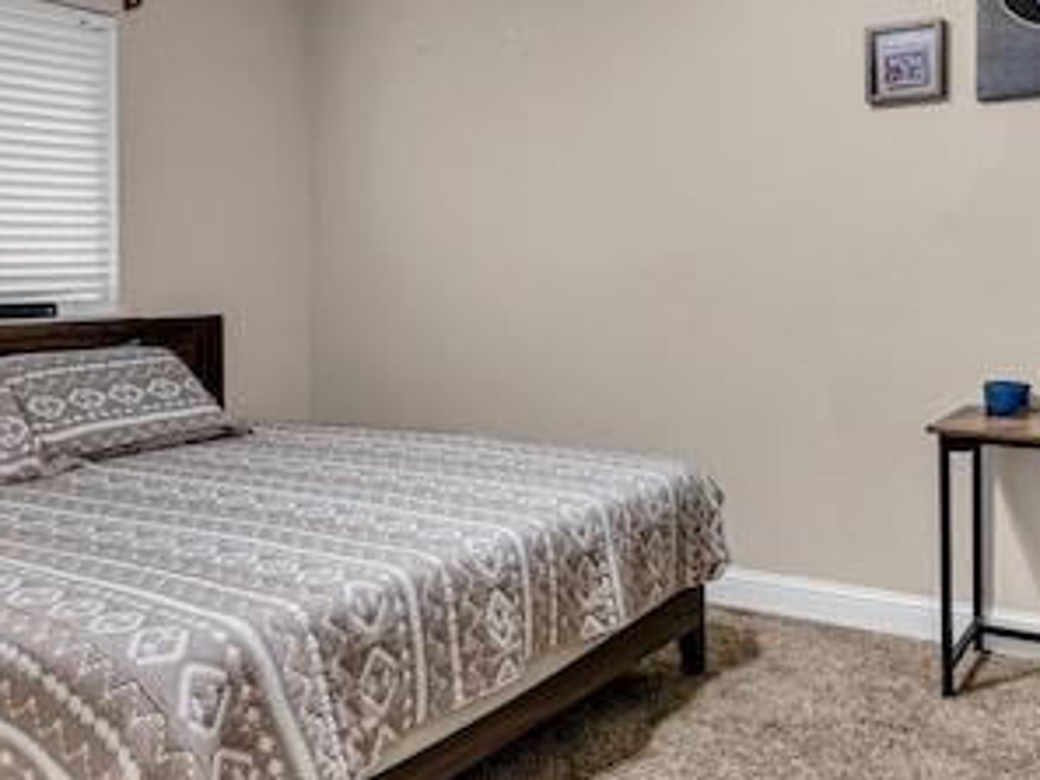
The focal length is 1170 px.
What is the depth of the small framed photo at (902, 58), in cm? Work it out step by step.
Edges: (906, 22), (906, 105)
Real span ≈ 25.2 cm
Apparent span = 105 - 22 = 83 px
Depth = focal length × real span / apparent span = 1170 × 25.2 / 83 = 355.2 cm
